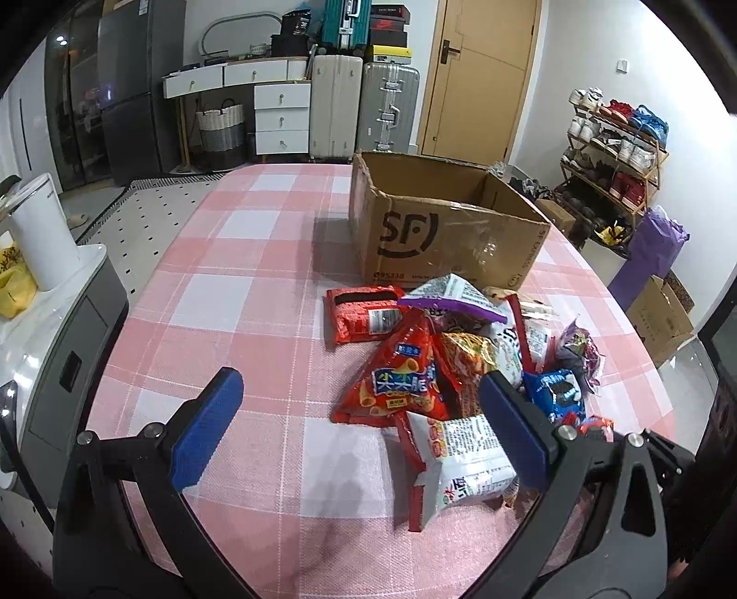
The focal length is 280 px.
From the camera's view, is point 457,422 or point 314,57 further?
point 314,57

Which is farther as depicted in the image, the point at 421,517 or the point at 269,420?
the point at 269,420

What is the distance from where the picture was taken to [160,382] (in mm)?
214

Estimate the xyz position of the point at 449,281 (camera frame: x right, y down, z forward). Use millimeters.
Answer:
(80, -13, 258)

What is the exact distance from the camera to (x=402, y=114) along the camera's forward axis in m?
1.69

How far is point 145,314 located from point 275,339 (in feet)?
0.57

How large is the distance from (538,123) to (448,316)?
11.327 feet

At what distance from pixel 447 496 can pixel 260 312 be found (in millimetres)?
252

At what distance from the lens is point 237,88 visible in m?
1.57

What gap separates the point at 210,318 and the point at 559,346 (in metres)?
0.39

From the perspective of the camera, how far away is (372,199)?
271mm

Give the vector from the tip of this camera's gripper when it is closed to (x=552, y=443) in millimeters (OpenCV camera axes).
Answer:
(54, 7, -71)

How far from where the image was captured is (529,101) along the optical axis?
7.560ft

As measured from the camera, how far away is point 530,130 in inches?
99.19

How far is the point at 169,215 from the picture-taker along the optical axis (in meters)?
1.46

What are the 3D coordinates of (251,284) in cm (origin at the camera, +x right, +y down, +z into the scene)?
(-13.4, -1.4, 32.6)

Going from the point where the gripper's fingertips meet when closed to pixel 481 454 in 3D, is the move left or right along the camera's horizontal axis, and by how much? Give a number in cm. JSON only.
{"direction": "right", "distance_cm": 8.1}

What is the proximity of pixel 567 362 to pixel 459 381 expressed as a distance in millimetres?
151

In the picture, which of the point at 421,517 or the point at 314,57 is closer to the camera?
the point at 421,517

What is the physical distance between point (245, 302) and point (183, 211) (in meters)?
1.67

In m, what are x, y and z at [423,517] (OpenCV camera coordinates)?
(0.040, 0.146, 0.144)

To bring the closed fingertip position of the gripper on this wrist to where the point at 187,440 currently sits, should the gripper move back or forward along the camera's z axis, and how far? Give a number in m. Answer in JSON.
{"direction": "back", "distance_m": 0.068}

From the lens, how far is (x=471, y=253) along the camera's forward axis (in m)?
0.31

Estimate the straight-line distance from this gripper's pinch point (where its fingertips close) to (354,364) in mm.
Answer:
136

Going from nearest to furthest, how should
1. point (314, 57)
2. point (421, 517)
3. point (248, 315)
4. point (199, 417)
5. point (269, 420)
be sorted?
1. point (199, 417)
2. point (421, 517)
3. point (269, 420)
4. point (248, 315)
5. point (314, 57)

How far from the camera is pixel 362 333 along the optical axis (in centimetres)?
27.5

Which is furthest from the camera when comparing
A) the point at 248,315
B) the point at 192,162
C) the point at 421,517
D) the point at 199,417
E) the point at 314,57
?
the point at 192,162
